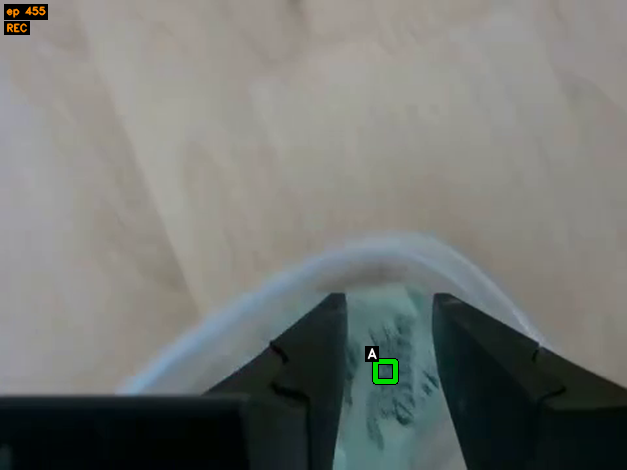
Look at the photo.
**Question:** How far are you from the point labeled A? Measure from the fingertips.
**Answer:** 37 millimetres

